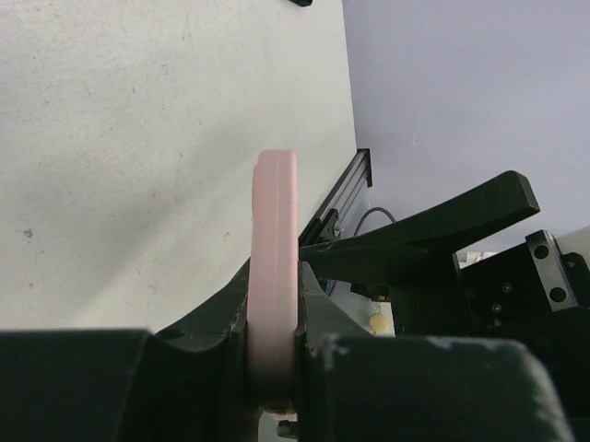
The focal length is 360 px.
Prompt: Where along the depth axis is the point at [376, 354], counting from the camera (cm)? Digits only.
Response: 3.3

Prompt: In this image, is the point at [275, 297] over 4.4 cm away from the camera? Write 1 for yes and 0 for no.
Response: 1

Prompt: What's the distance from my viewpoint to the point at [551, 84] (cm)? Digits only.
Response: 57.9

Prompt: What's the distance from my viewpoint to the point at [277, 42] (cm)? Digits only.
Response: 41.8

